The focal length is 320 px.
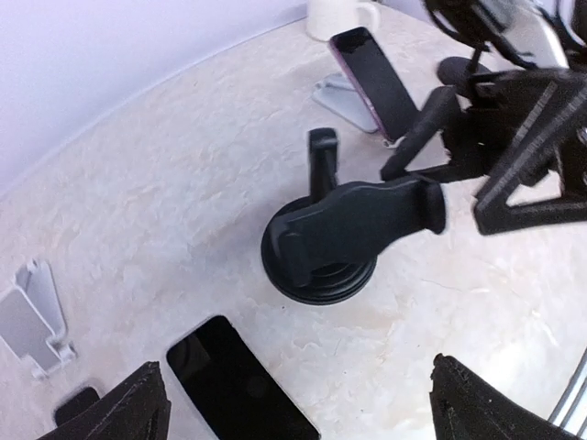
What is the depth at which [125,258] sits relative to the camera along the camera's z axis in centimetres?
32.3

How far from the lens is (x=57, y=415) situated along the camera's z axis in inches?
8.64

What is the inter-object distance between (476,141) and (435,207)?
0.265ft

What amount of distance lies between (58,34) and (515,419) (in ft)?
1.944

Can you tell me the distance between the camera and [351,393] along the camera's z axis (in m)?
0.242

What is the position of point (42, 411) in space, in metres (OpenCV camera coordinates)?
(-0.270, 0.205, 0.230)

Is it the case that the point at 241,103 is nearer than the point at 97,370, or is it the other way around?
the point at 97,370

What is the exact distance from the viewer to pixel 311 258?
13.0 cm

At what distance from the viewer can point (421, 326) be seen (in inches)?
10.50

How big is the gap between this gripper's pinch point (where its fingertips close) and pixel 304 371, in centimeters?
17.8

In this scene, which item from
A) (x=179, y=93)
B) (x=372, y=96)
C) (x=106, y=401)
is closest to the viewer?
(x=106, y=401)

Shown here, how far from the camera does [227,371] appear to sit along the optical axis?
0.252 meters

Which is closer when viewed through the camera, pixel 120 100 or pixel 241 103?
pixel 241 103

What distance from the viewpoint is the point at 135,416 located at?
0.072 metres

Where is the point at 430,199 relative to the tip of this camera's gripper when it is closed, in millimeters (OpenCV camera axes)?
(58, -60, 38)

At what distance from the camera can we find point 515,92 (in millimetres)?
136

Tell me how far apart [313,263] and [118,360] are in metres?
0.253

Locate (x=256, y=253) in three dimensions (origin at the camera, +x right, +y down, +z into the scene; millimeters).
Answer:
(-38, 32, 318)

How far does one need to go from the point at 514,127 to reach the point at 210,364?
285 millimetres

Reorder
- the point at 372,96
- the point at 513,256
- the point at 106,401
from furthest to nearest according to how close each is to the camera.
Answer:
the point at 372,96 > the point at 513,256 > the point at 106,401

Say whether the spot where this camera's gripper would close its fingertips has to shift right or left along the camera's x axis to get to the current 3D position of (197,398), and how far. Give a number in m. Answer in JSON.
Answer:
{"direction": "left", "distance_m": 0.084}

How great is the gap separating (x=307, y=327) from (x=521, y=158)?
225 mm

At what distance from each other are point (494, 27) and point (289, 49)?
468 mm

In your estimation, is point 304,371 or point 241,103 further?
point 241,103

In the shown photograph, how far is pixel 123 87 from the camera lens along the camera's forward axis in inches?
18.98

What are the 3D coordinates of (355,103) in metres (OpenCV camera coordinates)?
(0.084, -0.162, 0.423)

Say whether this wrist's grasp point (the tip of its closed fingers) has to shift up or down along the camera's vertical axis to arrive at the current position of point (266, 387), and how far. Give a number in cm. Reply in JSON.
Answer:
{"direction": "down", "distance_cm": 8.8}
